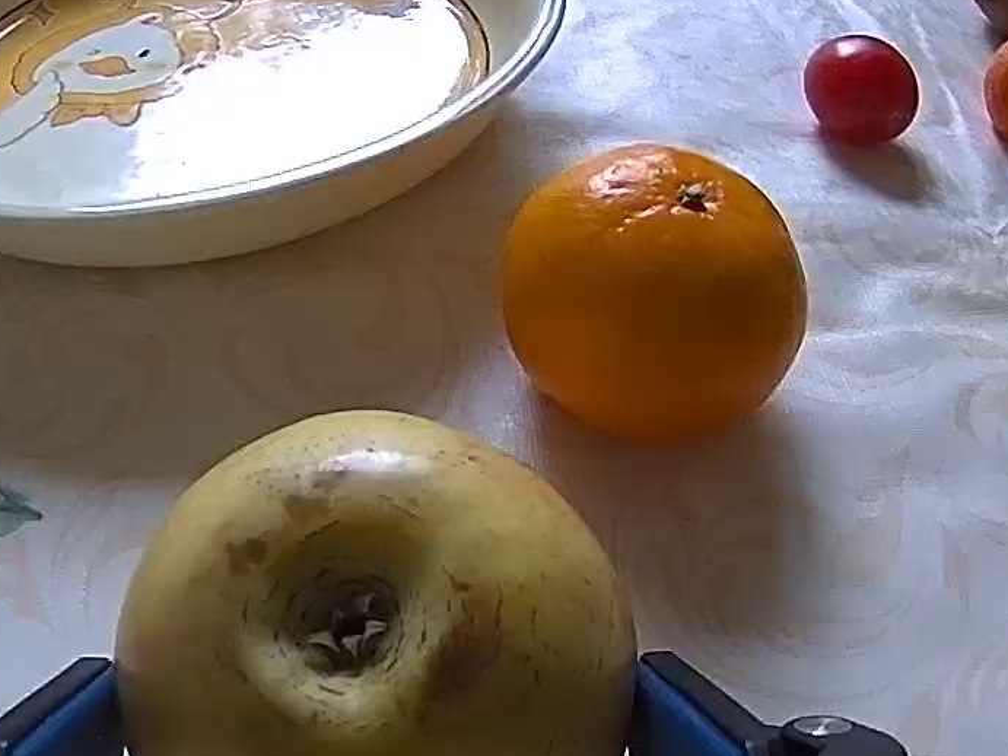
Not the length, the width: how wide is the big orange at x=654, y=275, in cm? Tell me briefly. I'd estimate 5.5 cm.
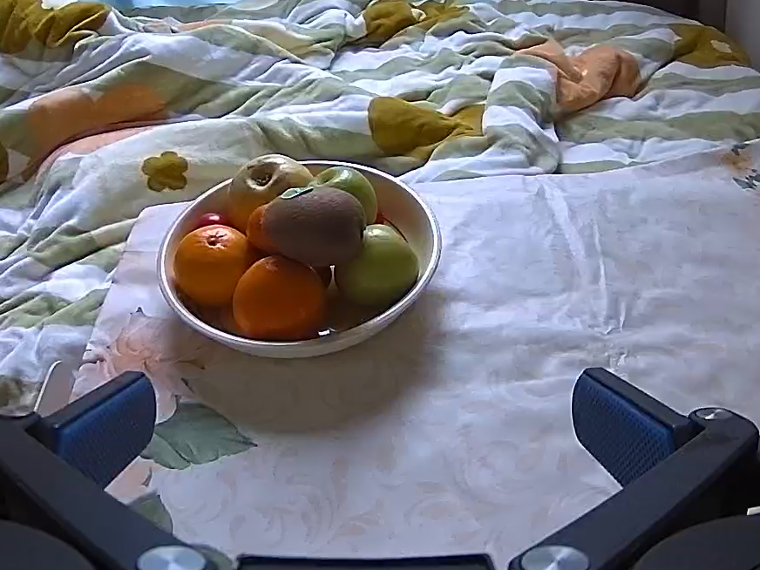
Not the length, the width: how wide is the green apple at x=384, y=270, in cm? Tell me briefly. I'd estimate 5.3 cm.
